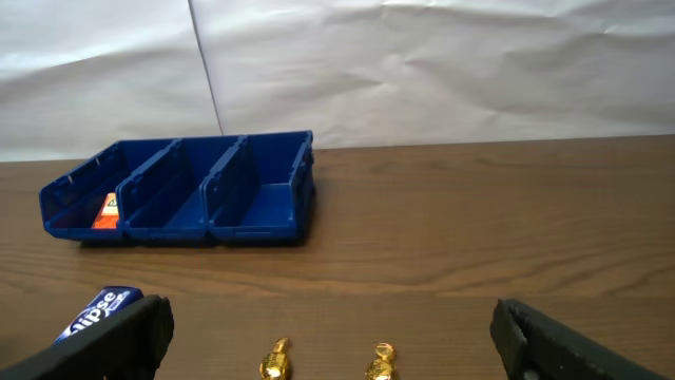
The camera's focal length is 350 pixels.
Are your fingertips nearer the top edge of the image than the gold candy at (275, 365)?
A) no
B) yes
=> B
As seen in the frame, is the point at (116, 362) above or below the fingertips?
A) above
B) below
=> B
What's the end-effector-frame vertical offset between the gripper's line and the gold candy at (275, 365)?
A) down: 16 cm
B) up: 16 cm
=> A
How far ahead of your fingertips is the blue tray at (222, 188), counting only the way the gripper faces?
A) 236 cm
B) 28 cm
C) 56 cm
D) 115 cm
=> B
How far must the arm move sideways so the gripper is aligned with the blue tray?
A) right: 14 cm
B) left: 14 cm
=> B
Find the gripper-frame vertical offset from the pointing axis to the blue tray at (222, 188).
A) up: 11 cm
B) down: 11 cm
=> B
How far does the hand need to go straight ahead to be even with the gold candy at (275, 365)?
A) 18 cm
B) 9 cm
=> B
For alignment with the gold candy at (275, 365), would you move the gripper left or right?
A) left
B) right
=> A
